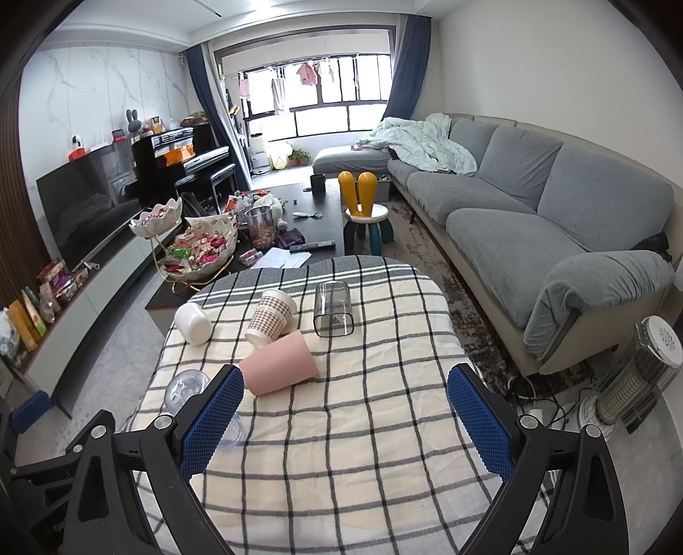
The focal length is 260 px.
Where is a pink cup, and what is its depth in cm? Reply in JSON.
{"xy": [283, 363], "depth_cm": 34.7}
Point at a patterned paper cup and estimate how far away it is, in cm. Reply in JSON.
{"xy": [276, 307], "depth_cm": 43.8}
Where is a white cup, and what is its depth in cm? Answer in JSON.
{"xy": [193, 322], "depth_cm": 42.2}
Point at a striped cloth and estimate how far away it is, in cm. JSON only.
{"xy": [361, 457], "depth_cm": 28.5}
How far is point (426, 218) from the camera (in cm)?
152.8
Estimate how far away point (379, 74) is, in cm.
330.3
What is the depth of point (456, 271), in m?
1.39
